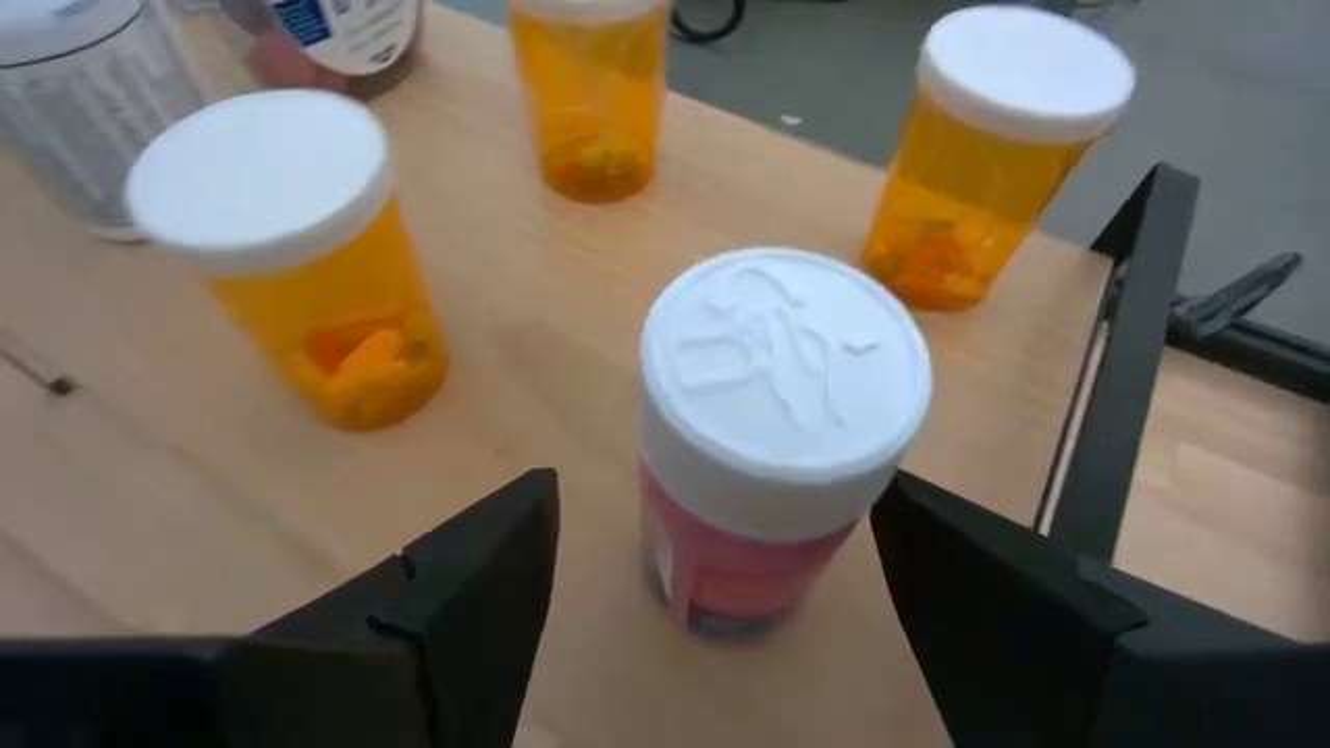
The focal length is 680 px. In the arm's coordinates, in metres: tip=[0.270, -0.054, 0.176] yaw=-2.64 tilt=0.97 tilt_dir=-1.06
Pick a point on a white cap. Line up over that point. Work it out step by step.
White cap: pixel (786, 375)
Going straight down, the gripper lands at: (723, 492)
Error right in the image ≈ 0.006 m
Error up in the image ≈ 0.001 m
Image right, in the arm's axes = (cos(yaw), sin(yaw)) = (cos(-2.64), sin(-2.64)) = (-0.877, -0.481)
Image up, in the arm's axes = (-sin(yaw), cos(yaw)) = (0.481, -0.877)
Move = error right × image right + error up × image up = 0.006 × (-0.877, -0.481) + 0.001 × (0.481, -0.877) = (-0.005, -0.004) m
New position = tip + move = (0.270, -0.054) + (-0.005, -0.004) = (0.265, -0.058) m
Distance to move = √((-0.005)² + (-0.004)²) = 0.006 m
Lined up before moving (within 0.02 m)? 0.006 < 0.02, so yes
